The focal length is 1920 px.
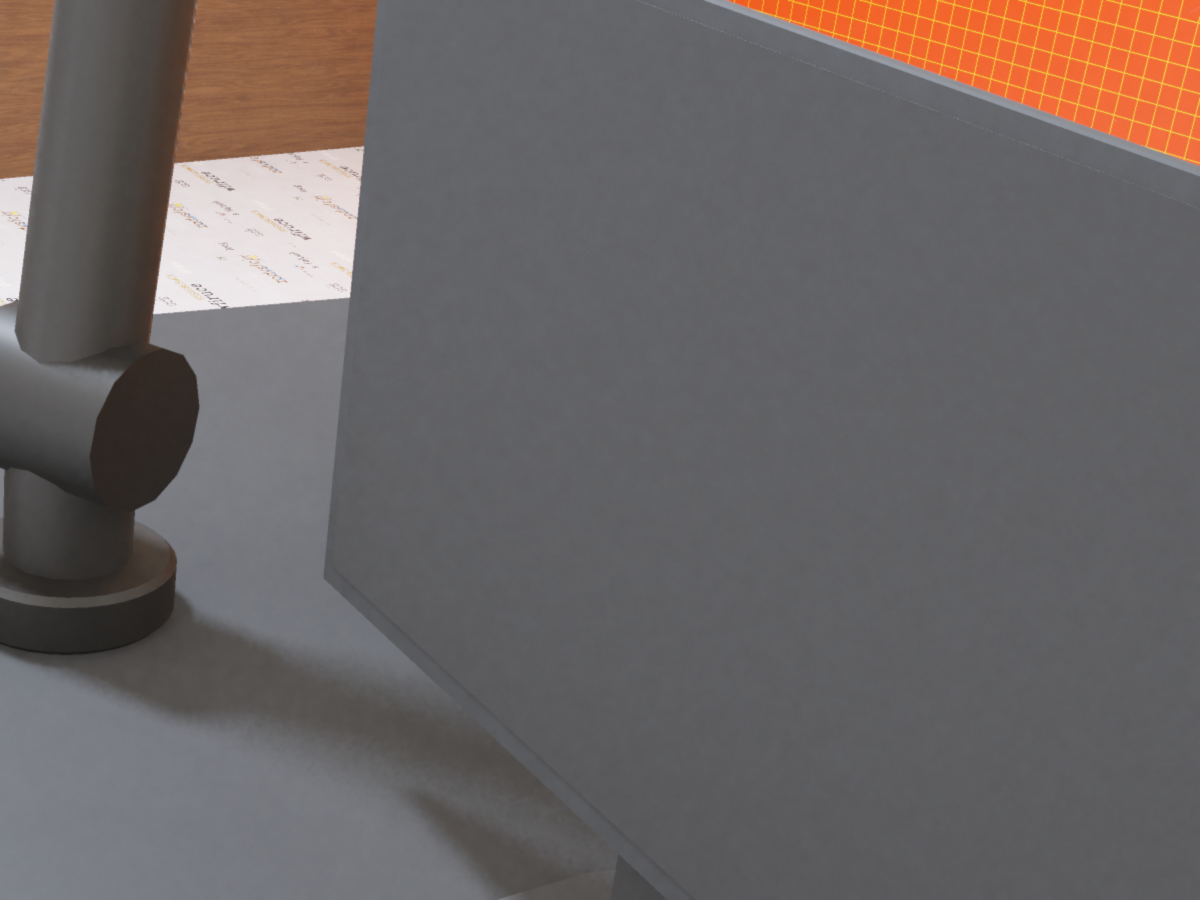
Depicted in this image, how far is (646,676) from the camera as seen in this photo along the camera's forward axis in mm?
742

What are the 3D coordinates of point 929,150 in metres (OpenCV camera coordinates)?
(0.101, -0.092, 0.589)

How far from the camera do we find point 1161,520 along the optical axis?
533 mm

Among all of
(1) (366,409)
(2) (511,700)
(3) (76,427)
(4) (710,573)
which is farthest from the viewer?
(3) (76,427)

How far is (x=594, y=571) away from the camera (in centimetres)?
76.2

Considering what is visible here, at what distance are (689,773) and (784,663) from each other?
0.077m

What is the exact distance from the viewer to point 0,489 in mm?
1220

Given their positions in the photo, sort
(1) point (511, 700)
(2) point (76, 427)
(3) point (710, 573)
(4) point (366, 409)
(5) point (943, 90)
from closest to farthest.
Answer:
(5) point (943, 90)
(3) point (710, 573)
(1) point (511, 700)
(4) point (366, 409)
(2) point (76, 427)

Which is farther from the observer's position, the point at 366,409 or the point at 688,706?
the point at 366,409

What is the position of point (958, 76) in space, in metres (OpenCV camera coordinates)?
(0.708, -0.738, 3.799)

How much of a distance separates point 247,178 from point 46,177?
3.675m

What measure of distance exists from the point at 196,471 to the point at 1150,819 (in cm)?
85.7

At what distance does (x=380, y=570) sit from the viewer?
907 millimetres

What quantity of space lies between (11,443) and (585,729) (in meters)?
0.402

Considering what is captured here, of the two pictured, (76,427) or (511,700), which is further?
(76,427)

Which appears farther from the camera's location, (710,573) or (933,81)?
(710,573)

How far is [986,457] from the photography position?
584 mm

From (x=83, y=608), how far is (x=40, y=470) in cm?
7.8

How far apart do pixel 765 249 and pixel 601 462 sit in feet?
0.431

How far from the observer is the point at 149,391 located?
1.021 metres

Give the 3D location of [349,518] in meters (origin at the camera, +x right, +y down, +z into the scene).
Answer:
(-0.121, 0.033, 0.926)

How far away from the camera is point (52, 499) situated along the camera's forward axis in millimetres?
1030

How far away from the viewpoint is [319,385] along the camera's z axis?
4.792ft
